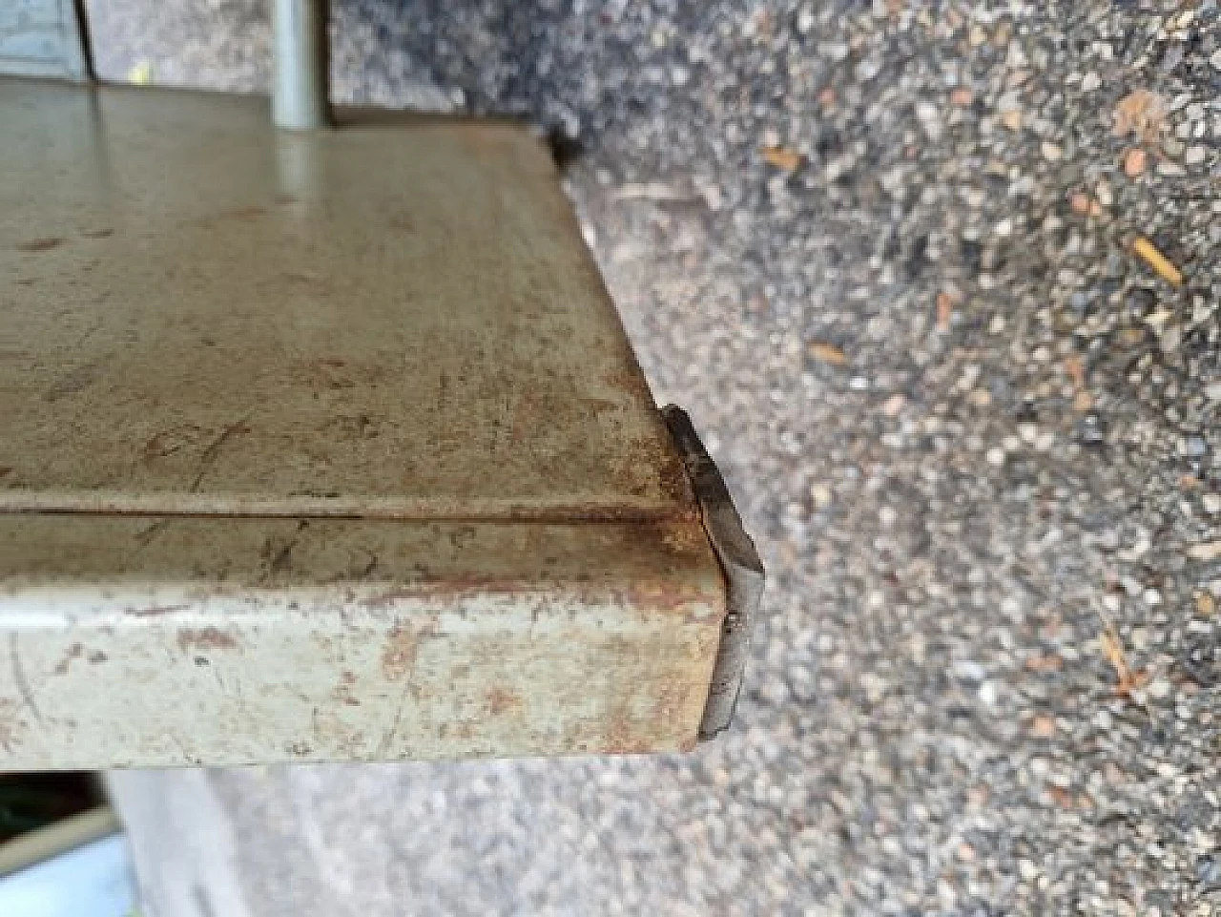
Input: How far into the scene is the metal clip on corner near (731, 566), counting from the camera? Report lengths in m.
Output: 0.254 metres
